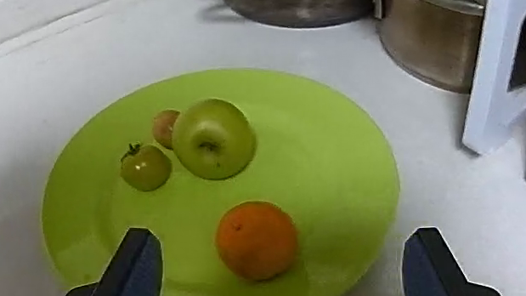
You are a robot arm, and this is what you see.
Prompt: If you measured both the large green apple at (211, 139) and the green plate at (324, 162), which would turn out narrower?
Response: the large green apple

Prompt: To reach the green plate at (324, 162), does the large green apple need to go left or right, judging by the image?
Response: right

